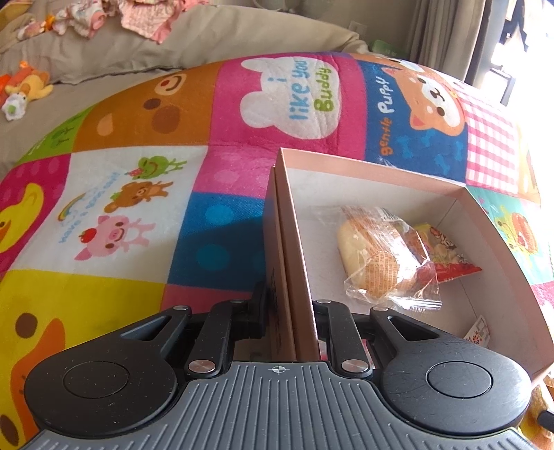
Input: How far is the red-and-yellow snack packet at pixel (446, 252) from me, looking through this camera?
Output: The depth is 8.0 inches.
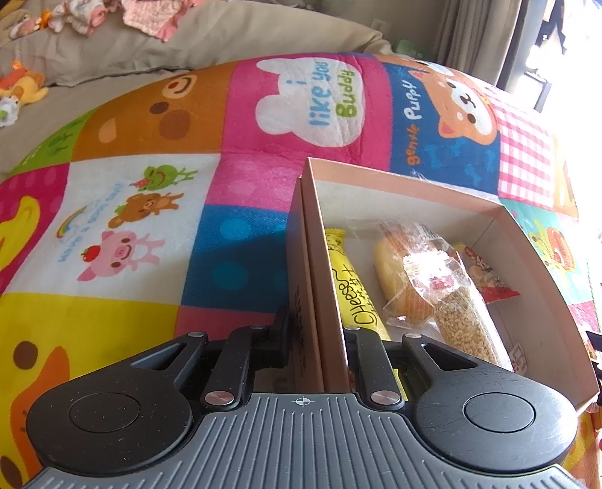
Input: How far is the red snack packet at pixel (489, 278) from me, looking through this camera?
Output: The depth is 8.1 inches.
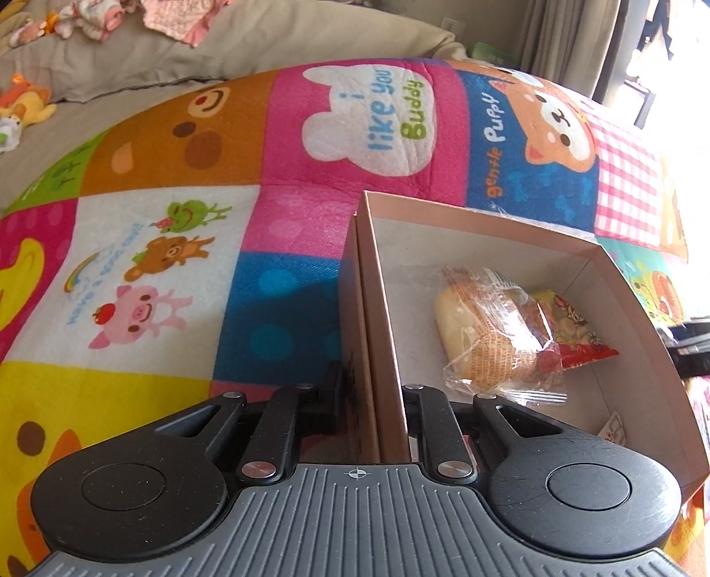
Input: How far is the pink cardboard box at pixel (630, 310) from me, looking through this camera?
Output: The depth is 6.9 inches.
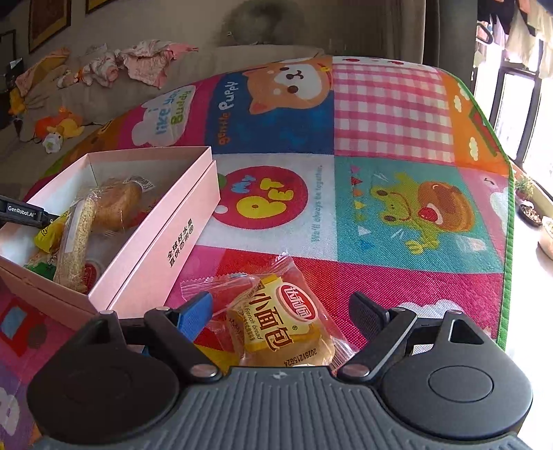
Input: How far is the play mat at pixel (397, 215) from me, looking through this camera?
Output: The depth is 10.7 inches.
